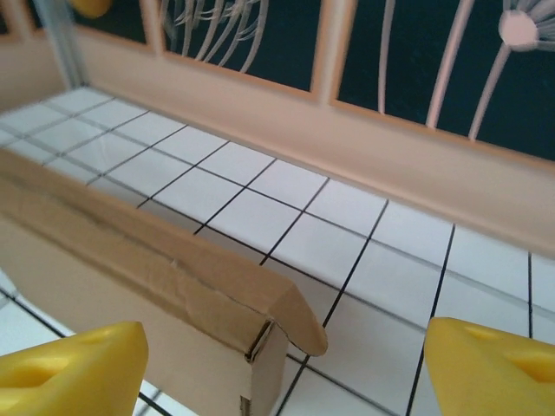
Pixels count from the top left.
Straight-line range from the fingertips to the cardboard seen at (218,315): 4 in.
